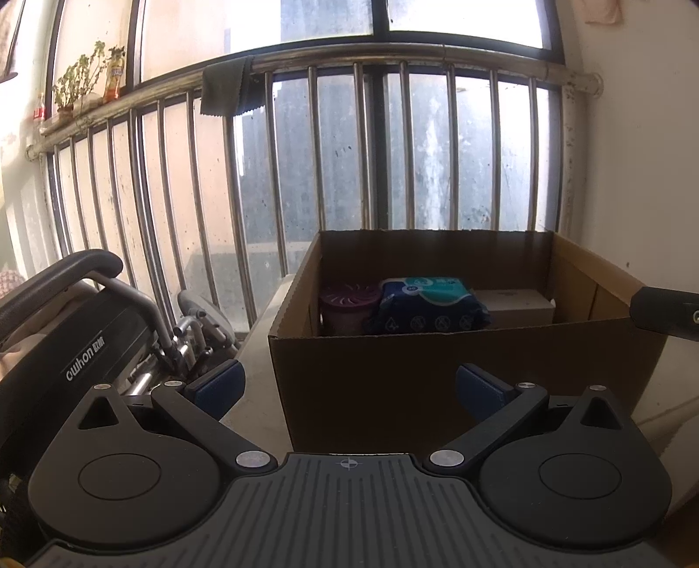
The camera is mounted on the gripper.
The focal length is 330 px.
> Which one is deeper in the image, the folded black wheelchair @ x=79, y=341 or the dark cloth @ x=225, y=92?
the dark cloth
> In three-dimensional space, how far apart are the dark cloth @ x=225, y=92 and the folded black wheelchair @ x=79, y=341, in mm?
709 mm
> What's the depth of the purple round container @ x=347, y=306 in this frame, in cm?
32.9 cm
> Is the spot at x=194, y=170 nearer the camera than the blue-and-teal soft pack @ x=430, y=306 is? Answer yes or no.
no
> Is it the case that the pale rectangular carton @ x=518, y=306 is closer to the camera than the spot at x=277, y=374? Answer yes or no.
no
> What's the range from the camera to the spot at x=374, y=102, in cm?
77.3 cm
